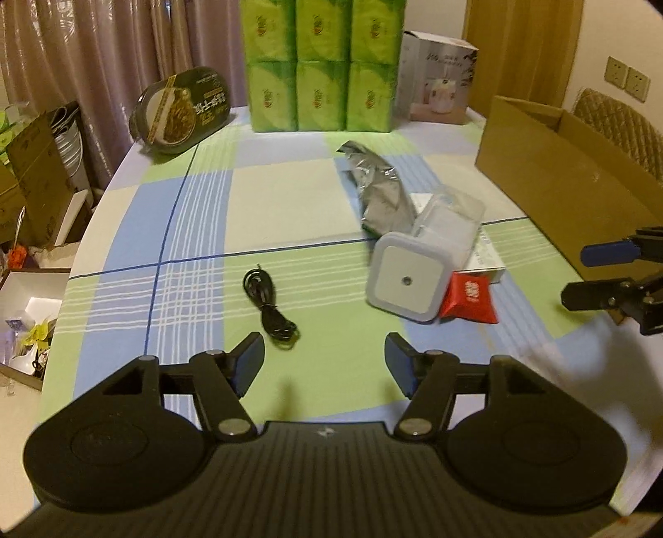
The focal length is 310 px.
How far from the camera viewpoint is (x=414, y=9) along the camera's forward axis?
0.690 m

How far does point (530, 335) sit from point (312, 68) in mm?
473

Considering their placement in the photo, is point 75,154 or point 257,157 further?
point 75,154

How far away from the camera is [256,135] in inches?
19.44

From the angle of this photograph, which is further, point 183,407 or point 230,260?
point 230,260

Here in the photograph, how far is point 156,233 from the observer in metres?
0.322

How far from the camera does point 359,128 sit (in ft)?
1.674

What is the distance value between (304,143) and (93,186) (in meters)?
1.431

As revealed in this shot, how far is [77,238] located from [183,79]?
35.76 inches

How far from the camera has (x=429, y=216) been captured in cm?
31.2

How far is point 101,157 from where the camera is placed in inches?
46.57

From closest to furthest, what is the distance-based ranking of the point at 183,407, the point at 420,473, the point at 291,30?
the point at 420,473 → the point at 183,407 → the point at 291,30

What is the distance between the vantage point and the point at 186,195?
37.0 cm

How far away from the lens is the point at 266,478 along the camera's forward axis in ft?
0.150

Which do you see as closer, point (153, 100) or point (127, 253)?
point (127, 253)

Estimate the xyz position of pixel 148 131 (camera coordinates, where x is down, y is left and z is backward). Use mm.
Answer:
(-202, 269, -381)

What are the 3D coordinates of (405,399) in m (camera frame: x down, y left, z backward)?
(0.100, -0.059, -0.208)

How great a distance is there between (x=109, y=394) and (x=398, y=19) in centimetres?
53.9

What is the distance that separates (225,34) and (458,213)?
4.465 ft

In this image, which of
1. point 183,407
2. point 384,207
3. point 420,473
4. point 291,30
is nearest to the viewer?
point 420,473

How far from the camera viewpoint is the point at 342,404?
20.6 cm

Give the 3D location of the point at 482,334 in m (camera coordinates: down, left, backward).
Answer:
(0.062, -0.139, -0.246)

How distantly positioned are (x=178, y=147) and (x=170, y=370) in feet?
1.508
